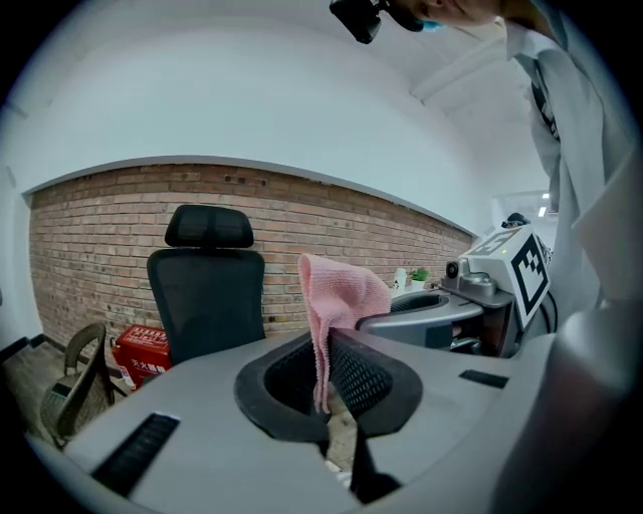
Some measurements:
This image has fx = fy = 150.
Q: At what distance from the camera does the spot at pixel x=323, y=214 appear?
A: I'd estimate 93 cm.
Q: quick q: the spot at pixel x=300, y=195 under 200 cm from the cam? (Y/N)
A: Y
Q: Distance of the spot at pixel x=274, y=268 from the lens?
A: Depth: 84 cm.
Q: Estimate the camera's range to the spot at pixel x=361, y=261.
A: Its depth is about 107 cm.
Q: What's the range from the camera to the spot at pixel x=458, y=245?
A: It's about 180 cm away.
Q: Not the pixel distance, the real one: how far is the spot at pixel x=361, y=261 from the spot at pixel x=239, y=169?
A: Roughly 97 cm.
